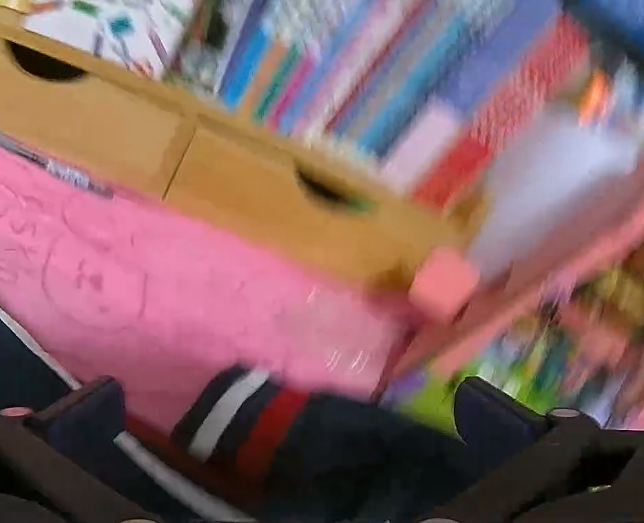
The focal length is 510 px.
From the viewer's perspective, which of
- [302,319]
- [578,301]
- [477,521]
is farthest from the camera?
[302,319]

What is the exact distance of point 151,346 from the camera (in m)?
0.23

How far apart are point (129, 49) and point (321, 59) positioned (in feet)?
0.46

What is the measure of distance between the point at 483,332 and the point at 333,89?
21.9cm

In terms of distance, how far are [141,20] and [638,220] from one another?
33.0 centimetres

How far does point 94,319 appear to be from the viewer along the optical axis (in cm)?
22.5

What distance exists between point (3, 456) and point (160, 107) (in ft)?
1.02

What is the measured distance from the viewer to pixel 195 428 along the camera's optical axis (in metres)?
0.20

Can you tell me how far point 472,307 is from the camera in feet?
0.97

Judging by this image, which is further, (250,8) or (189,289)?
(250,8)

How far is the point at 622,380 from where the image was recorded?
25.0 cm

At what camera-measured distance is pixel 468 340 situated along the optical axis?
27.5 centimetres

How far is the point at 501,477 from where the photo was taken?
7.0 centimetres

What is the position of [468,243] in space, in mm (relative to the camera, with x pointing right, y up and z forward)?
(116, 14, 399)

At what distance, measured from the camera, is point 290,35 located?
13.87 inches

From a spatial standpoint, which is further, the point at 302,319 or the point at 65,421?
the point at 302,319

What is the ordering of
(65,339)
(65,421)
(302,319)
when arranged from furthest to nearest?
(302,319) > (65,339) > (65,421)

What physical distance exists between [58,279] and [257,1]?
9.63 inches

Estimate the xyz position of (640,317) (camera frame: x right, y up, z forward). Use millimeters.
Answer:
(174, -30, 243)

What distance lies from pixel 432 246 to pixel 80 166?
277mm

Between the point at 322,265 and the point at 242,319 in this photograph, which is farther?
the point at 322,265

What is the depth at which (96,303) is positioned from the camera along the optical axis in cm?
23.5

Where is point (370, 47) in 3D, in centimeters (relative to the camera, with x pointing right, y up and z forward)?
(3.9, 16.5, 37.5)
